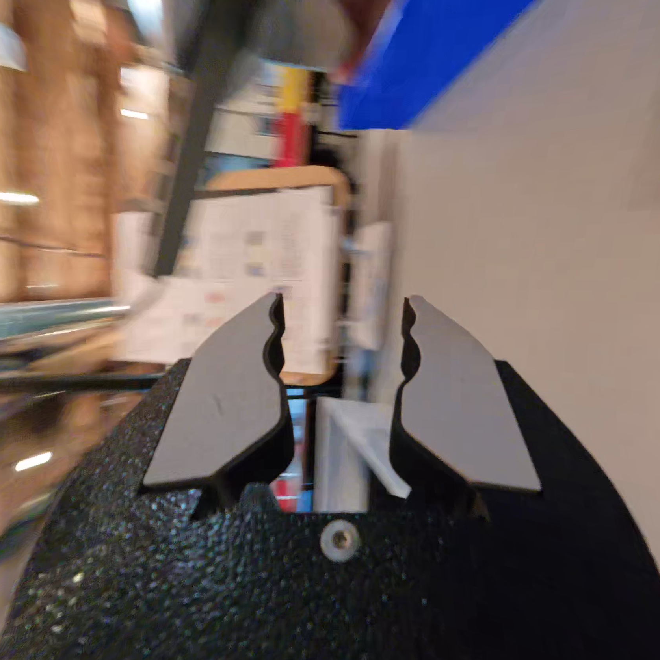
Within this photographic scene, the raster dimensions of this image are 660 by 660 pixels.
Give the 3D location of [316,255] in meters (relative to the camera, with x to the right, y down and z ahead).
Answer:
(-0.016, -0.114, 0.480)

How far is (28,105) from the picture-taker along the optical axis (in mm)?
3490

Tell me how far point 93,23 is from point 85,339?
13.300 feet

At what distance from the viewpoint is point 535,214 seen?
0.223m

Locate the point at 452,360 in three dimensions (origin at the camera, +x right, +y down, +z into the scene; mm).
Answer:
(35, 9, 89)

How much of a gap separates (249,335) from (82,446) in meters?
6.209

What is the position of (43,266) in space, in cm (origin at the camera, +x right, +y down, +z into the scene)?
(-325.4, -73.5, 378.3)

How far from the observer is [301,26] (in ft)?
0.499

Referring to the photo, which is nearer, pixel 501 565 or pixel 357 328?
pixel 501 565

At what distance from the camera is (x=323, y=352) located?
483mm

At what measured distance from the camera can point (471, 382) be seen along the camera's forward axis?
82 millimetres

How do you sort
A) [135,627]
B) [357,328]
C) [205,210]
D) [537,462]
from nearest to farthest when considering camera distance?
[135,627] < [537,462] < [205,210] < [357,328]

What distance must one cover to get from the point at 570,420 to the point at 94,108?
6490 millimetres

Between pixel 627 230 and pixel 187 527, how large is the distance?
9.08 inches

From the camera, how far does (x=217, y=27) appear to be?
14.1cm

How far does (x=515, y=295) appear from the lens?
0.241 metres

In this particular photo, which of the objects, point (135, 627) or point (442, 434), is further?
point (442, 434)

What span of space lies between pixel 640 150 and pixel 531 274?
0.088 m

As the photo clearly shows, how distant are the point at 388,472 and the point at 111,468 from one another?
0.198m

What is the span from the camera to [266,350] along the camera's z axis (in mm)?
95

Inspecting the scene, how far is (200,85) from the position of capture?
5.79 inches

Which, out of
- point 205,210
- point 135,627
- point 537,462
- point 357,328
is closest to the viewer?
point 135,627
